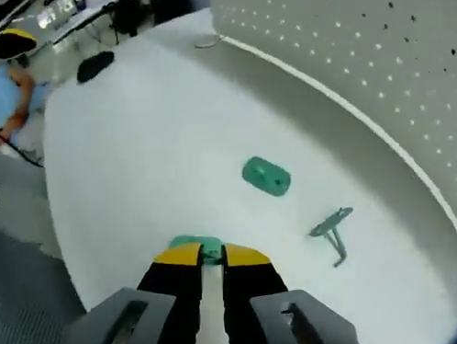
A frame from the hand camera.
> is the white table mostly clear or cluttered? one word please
clear
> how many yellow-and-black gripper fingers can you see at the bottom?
there are two yellow-and-black fingers.
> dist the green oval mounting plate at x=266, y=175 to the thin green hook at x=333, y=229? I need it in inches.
around 3.0 inches
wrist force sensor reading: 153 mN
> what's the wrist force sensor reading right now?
153 mN
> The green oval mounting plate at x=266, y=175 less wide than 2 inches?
yes
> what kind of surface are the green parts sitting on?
a smooth white tabletop
